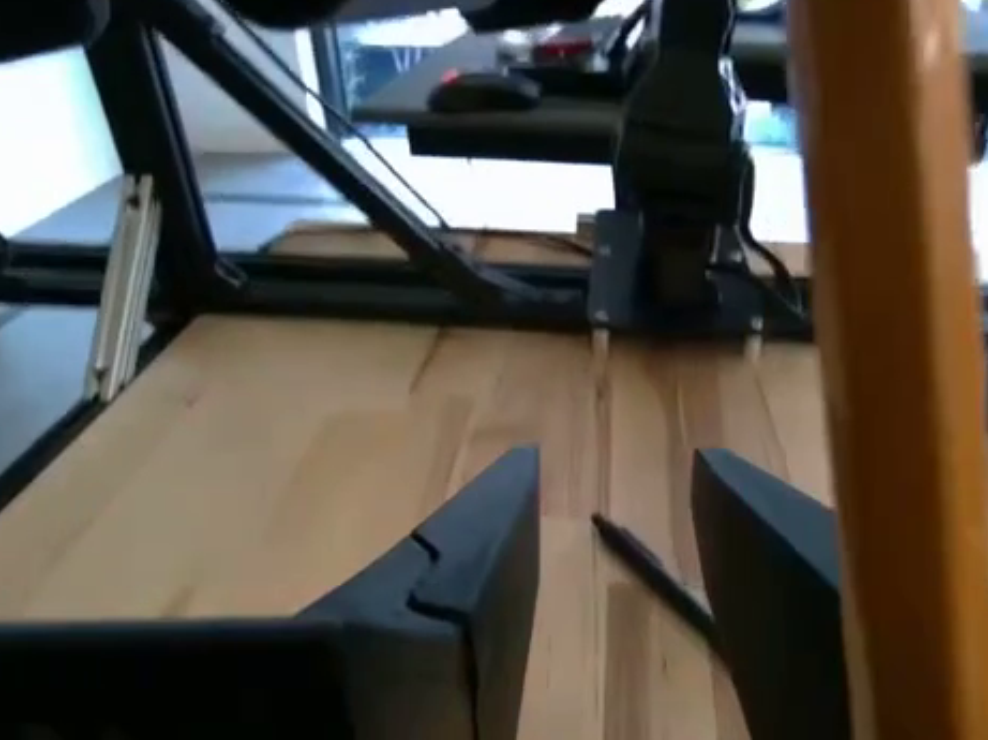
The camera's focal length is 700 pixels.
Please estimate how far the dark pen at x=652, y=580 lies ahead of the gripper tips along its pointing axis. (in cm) About 17.3 cm, forward only.
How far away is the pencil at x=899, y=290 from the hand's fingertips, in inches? 2.9 in from the fingertips.
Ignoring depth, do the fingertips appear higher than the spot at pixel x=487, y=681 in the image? Yes.
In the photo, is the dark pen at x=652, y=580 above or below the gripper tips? The dark pen at x=652, y=580 appears below the gripper tips in the photo.
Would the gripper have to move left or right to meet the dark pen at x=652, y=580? Confirmed: right.
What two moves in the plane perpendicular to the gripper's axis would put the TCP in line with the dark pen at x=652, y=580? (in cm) Move 3.2 cm right and 15.7 cm down.
